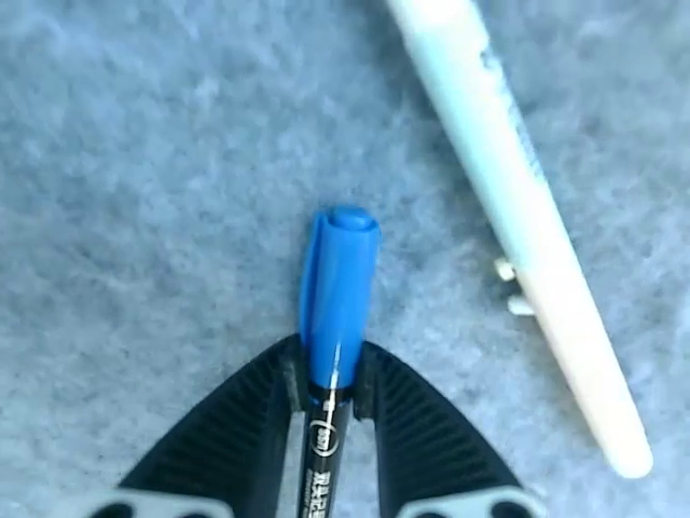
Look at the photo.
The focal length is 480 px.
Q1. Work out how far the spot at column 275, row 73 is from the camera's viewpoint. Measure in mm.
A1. Around 88 mm

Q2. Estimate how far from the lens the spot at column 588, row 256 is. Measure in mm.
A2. Around 106 mm

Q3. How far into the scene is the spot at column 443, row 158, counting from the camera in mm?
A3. Around 95 mm

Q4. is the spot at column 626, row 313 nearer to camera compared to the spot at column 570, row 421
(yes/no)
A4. Yes

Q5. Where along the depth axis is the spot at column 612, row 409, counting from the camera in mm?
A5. Around 118 mm

